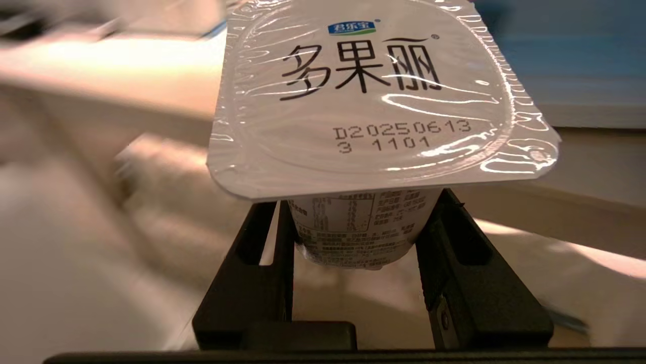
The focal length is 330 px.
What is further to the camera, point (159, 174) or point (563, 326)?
point (159, 174)

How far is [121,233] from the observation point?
120.2 centimetres

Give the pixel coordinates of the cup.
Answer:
[363, 101]

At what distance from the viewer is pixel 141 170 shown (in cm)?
105.0

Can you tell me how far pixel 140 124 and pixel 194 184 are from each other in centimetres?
33.3

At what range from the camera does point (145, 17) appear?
2.790 feet

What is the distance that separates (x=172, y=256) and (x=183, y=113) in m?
0.782

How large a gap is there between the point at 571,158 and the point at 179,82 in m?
0.691

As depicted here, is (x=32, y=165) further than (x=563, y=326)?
Yes

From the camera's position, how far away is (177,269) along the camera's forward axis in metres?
1.289

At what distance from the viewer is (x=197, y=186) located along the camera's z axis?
98.1cm

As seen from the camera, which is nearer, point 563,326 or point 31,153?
point 563,326

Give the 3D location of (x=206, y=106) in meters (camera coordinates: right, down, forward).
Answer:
(-0.213, -0.138, 0.596)

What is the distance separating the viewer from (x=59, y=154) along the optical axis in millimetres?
922

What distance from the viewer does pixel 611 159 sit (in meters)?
0.437

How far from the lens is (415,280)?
2.736ft

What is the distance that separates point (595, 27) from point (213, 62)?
729mm

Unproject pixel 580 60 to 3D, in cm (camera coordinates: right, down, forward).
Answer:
(40.2, -19.2, 51.3)
